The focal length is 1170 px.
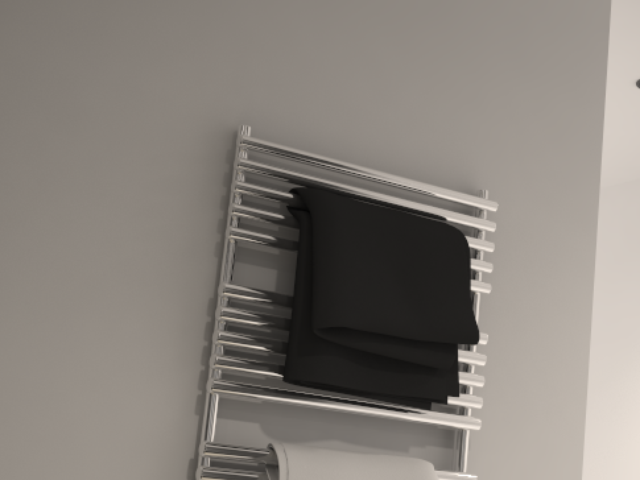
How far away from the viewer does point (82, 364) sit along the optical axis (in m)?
1.60

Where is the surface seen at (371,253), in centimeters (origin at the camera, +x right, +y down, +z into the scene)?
(8, 2, 171)

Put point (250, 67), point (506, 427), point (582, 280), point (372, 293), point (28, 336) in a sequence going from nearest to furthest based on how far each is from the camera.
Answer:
point (28, 336) < point (372, 293) < point (250, 67) < point (506, 427) < point (582, 280)

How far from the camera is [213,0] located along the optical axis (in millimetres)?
1776

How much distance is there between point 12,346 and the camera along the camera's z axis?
156 centimetres

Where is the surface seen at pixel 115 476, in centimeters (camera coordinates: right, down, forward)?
(-28, 32, 160)

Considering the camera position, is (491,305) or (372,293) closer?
(372,293)

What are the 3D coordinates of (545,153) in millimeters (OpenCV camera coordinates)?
(397, -152, 2056)

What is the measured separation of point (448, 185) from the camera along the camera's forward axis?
194cm

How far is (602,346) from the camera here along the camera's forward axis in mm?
3913

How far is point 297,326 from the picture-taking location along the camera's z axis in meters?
1.68

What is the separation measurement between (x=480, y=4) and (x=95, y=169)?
2.52 feet

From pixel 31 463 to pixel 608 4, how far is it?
134 centimetres

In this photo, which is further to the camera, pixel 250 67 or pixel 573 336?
pixel 573 336

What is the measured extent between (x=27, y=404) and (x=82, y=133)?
0.38m

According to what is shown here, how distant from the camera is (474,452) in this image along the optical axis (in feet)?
6.21

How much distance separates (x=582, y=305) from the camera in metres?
2.05

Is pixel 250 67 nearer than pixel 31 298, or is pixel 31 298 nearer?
pixel 31 298

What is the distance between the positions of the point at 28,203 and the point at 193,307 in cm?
27

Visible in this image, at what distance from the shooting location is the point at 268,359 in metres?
1.74

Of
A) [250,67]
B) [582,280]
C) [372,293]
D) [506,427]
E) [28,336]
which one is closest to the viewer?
[28,336]

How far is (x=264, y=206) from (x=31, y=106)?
371mm

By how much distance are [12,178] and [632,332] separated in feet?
8.74
